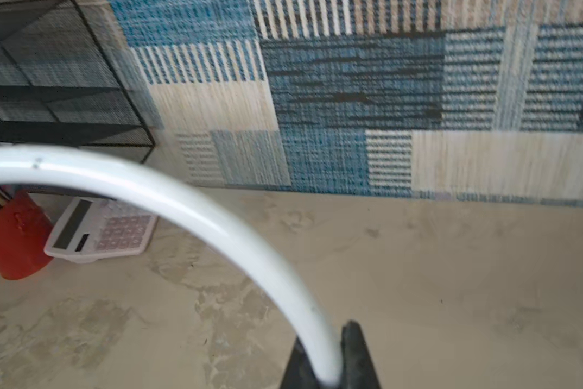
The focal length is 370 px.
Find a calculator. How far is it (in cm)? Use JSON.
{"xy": [103, 228], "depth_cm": 60.1}
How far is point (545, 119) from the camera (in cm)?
48.6
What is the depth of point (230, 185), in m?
0.695
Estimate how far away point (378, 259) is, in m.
0.509
